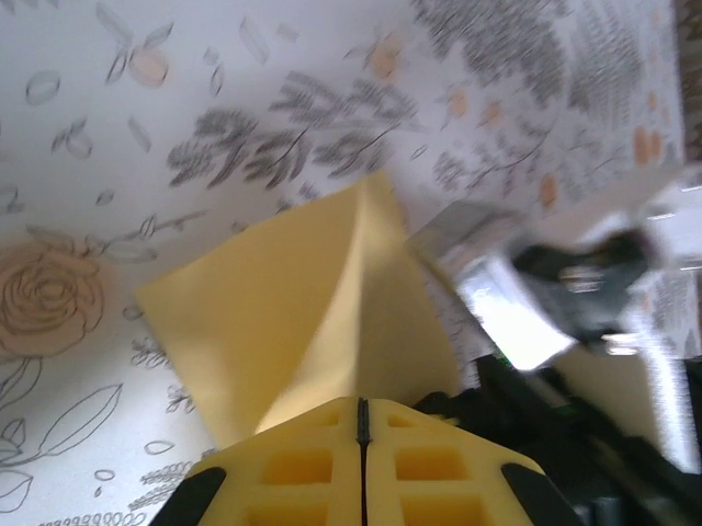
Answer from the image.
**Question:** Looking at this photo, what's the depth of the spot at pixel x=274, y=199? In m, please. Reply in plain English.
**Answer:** In camera coordinates, the spot at pixel x=274, y=199 has a depth of 0.137 meters.

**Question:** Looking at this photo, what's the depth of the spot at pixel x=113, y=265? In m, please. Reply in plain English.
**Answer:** In camera coordinates, the spot at pixel x=113, y=265 has a depth of 0.108 meters.

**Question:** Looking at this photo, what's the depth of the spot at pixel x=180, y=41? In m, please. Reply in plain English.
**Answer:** In camera coordinates, the spot at pixel x=180, y=41 has a depth of 0.119 meters.

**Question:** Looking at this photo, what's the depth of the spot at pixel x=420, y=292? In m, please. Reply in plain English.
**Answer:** In camera coordinates, the spot at pixel x=420, y=292 has a depth of 0.178 meters.

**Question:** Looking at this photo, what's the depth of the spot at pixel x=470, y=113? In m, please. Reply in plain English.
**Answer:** In camera coordinates, the spot at pixel x=470, y=113 has a depth of 0.205 meters.

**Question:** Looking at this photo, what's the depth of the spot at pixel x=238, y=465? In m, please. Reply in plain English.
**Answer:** In camera coordinates, the spot at pixel x=238, y=465 has a depth of 0.064 meters.

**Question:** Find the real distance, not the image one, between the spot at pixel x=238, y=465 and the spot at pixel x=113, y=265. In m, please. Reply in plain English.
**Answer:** From the spot at pixel x=238, y=465 to the spot at pixel x=113, y=265 it is 0.069 meters.

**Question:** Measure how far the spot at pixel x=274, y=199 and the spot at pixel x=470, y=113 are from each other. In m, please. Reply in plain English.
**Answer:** From the spot at pixel x=274, y=199 to the spot at pixel x=470, y=113 it is 0.118 meters.

